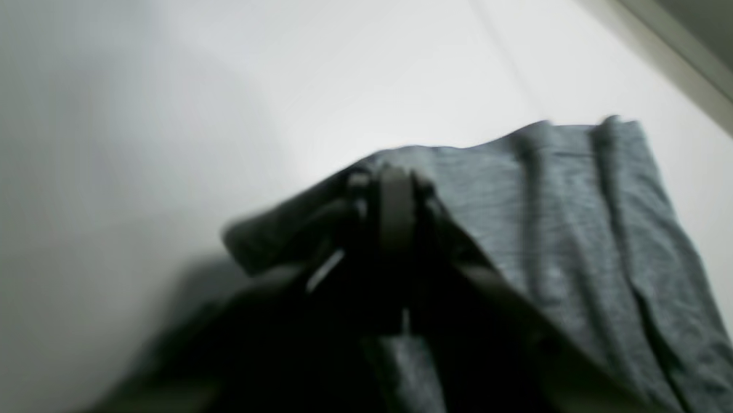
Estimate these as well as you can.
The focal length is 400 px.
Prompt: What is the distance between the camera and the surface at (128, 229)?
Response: about 0.199 m

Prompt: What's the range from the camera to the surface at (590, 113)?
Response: about 0.358 m

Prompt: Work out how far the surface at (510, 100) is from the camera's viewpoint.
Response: about 0.324 m

